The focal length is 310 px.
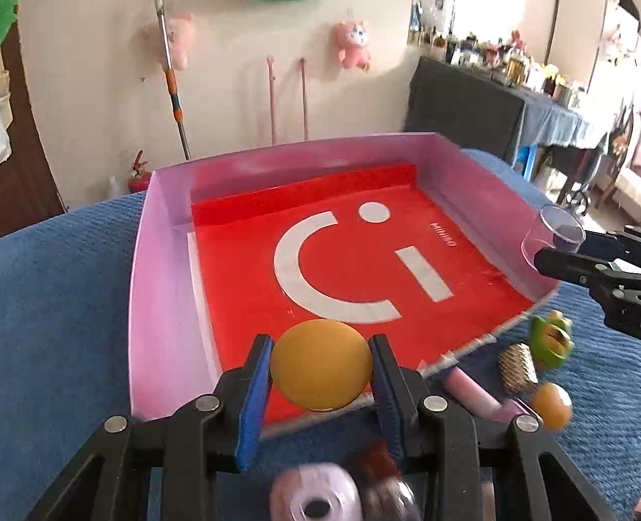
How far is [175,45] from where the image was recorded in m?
0.843

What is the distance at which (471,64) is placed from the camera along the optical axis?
3.853 feet

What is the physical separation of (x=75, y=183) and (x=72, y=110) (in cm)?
35.5

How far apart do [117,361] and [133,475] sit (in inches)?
6.79

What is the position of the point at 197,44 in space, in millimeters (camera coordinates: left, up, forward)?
(479, 847, 946)

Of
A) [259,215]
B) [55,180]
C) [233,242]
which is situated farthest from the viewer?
[55,180]

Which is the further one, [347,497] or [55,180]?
[55,180]

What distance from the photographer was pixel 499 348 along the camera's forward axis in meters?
0.210

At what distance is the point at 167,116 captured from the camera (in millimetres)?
1104

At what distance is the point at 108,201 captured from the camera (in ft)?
1.079

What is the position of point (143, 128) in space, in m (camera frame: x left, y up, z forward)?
(0.748, 0.562, 1.094)

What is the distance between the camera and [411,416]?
71 millimetres

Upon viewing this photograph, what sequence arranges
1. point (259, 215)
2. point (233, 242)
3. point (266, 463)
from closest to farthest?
point (266, 463), point (233, 242), point (259, 215)

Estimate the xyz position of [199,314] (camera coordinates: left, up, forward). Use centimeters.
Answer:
(9.2, -4.1, 22.4)

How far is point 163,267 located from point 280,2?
1267 millimetres

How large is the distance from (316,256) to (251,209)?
82 millimetres

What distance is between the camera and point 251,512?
129 mm

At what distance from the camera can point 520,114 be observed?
0.920 metres

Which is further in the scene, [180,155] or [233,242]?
[180,155]

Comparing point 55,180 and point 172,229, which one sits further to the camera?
point 55,180

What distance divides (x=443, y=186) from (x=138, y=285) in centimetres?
33.0

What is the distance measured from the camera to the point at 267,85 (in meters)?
1.181

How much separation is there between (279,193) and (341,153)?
77mm
